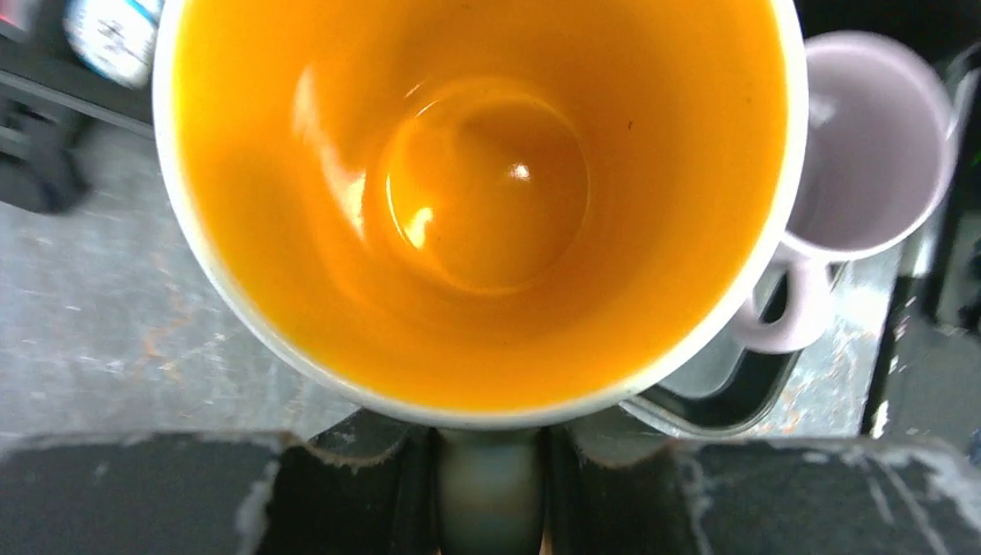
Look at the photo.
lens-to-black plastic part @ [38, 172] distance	0.245 meters
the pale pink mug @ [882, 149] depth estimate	0.230 meters
